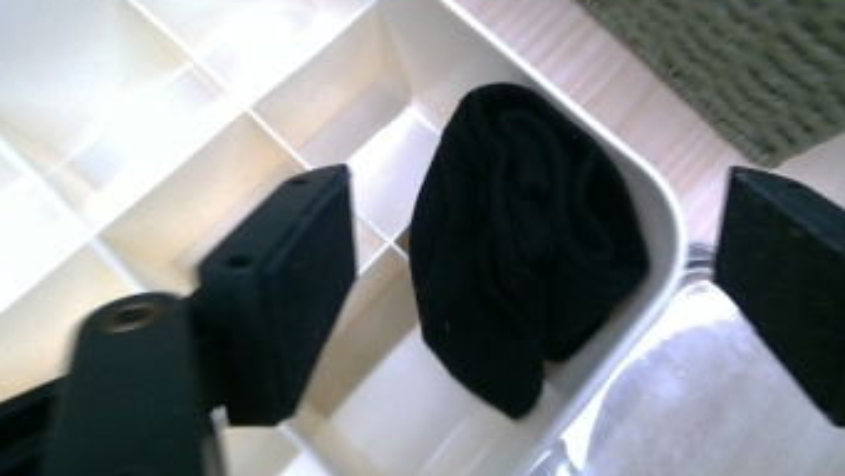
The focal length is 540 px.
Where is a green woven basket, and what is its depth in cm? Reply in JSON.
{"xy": [801, 8], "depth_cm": 17.2}
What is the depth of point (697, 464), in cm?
20.1
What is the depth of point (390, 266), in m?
0.205
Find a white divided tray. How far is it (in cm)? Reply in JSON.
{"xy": [221, 50], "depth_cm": 22.3}
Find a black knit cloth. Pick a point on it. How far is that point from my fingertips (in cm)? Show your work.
Where the fingertips would meet: pixel (548, 210), depth ≈ 11.2 cm
Black knit cloth: pixel (529, 249), depth ≈ 13.6 cm
Forward = object depth - fingertip depth = 13.6 - 11.2 = 2.4 cm
Right of the fingertips ≈ -0.3 cm
Down from the fingertips ≈ 1.0 cm
Total distance = √(forward² + right² + down²) = √(2.4² + (-0.3)² + 1.0²) = 2.6 cm
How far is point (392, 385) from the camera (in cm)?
19.6
